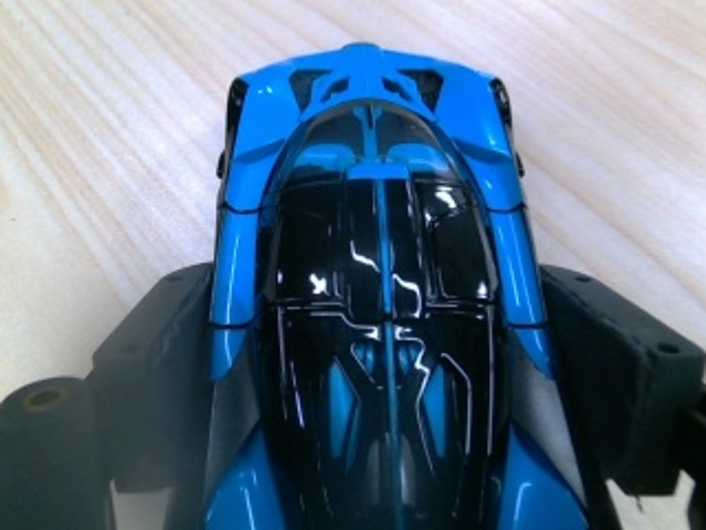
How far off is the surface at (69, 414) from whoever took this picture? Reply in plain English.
Looking through the camera, the surface at (69, 414) is about 54 mm away.
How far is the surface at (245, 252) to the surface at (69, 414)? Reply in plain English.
Going straight from the surface at (245, 252) to the surface at (69, 414) covers 36 mm.
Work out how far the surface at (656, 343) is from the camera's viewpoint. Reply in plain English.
The camera depth at the surface at (656, 343) is 65 mm.
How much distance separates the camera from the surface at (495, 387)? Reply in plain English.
By my estimate, the surface at (495, 387) is 70 mm from the camera.
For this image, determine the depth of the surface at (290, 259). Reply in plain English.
Seen from the camera, the surface at (290, 259) lies at a depth of 75 mm.
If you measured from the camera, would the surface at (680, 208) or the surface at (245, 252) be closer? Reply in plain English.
In the comparison between the surface at (680, 208) and the surface at (245, 252), the closer to the camera is the surface at (245, 252).
